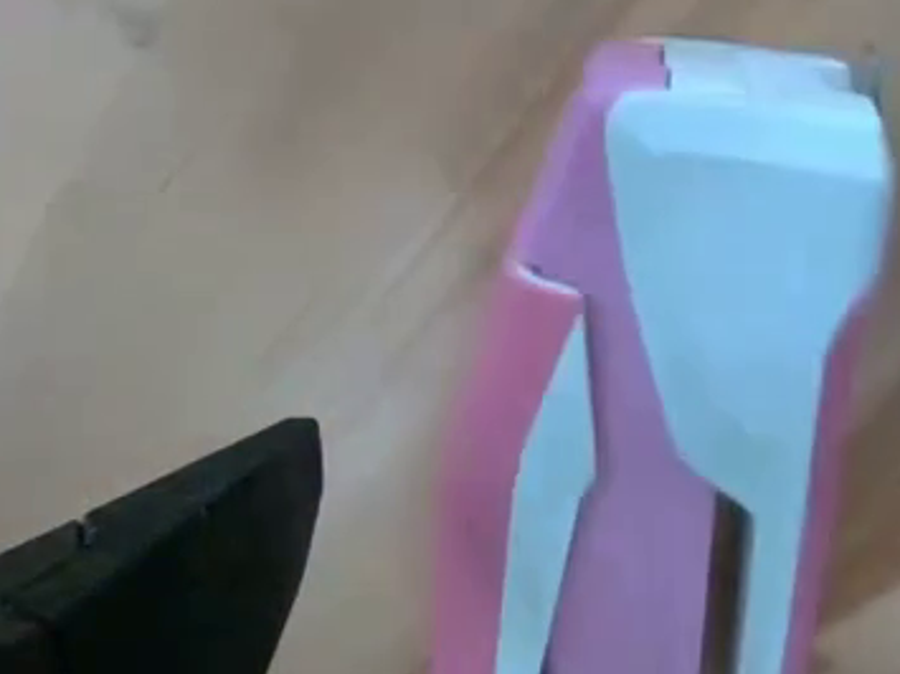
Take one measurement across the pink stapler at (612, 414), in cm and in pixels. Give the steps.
True size ≈ 5.7 cm
Edges: (468, 389), (834, 455)
Apparent size = √((834 - 468)² + (455 - 389)²) = 372 px
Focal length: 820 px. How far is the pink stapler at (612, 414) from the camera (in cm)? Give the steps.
Distance = focal length · true size / apparent size = 820 · 5.7 / 372 = 12.6 cm
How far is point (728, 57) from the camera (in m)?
0.108
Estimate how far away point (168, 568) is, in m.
0.072
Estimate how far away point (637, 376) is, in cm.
12.0
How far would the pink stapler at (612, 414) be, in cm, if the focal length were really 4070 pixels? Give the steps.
Distance = focal length · true size / apparent size = 4070 · 5.7 / 372 = 62.4 cm
